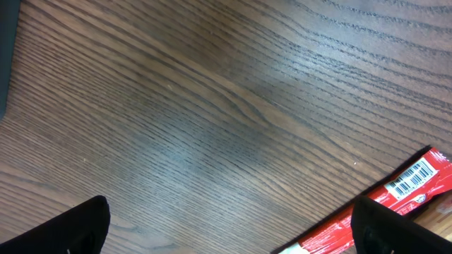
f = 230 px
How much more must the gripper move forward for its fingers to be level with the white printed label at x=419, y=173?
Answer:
6.2 cm
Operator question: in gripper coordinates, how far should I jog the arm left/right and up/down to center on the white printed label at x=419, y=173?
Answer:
Right by 14.0 cm / down by 2.9 cm
